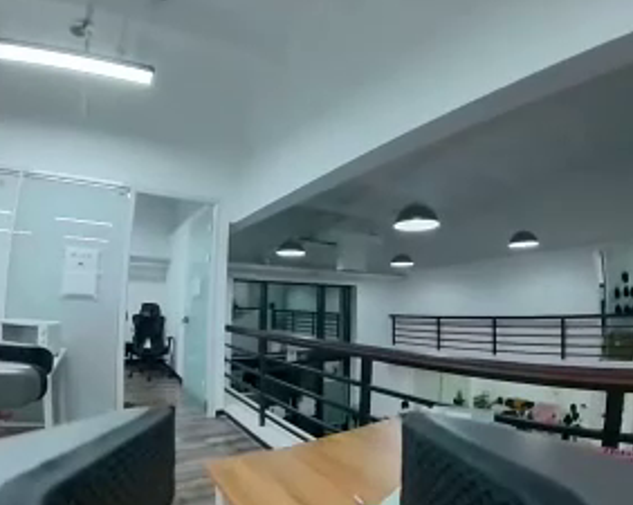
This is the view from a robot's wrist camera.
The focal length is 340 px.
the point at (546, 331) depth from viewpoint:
20 ft
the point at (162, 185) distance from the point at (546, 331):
23 ft
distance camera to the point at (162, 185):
11 ft
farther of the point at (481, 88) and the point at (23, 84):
the point at (23, 84)
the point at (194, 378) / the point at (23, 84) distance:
12 ft
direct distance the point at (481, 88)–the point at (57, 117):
12 ft
